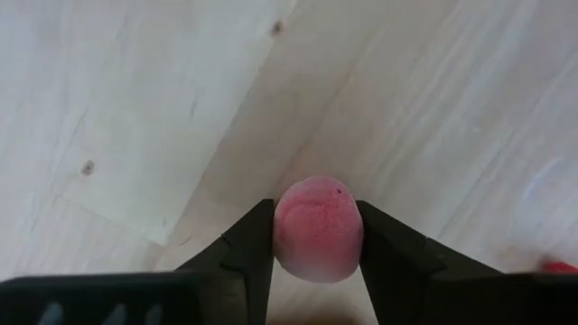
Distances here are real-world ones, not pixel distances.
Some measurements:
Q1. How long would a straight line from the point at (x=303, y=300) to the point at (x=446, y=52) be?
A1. 11.0 cm.

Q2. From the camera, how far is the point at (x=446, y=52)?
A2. 10.2 cm.

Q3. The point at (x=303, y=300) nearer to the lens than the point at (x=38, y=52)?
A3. No.

